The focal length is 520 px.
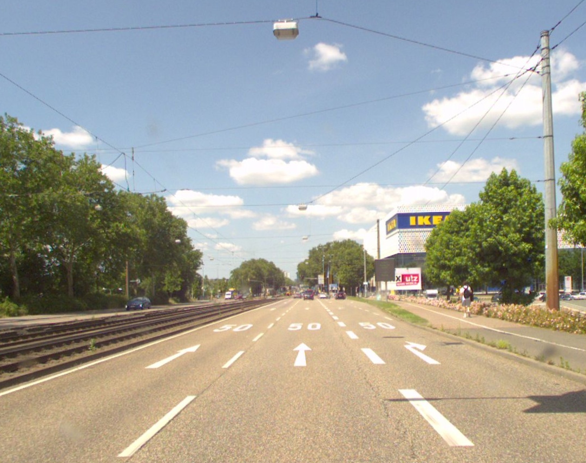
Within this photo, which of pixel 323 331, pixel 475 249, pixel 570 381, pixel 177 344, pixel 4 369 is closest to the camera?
pixel 570 381

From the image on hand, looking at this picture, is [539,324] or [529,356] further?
[539,324]

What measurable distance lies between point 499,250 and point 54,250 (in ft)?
152

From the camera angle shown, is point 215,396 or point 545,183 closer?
point 215,396

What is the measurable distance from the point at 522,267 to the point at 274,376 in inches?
778

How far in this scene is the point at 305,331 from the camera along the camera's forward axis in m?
20.9

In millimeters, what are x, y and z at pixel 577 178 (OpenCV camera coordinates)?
(7933, -1394, 14671)

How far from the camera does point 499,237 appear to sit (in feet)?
83.9

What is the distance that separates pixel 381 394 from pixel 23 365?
8.41 meters

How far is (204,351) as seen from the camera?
1436 centimetres

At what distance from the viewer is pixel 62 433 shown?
236 inches

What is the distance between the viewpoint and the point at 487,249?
2580 centimetres

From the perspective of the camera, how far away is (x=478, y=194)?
90.4ft

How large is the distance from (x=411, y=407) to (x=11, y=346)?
1451cm

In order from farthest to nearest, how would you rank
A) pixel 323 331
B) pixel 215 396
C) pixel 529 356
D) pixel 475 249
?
pixel 475 249 → pixel 323 331 → pixel 529 356 → pixel 215 396

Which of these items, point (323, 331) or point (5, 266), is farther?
point (5, 266)

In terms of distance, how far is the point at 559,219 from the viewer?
15.3 metres

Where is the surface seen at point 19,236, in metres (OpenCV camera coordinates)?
(-24.40, 0.65, 47.84)

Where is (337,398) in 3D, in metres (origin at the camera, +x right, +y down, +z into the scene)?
(0.67, 2.45, 7.52)

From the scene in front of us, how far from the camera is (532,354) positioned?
11.2 metres

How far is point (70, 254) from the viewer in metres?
55.9

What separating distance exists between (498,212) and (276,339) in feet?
46.8

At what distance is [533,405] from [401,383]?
2.25 metres
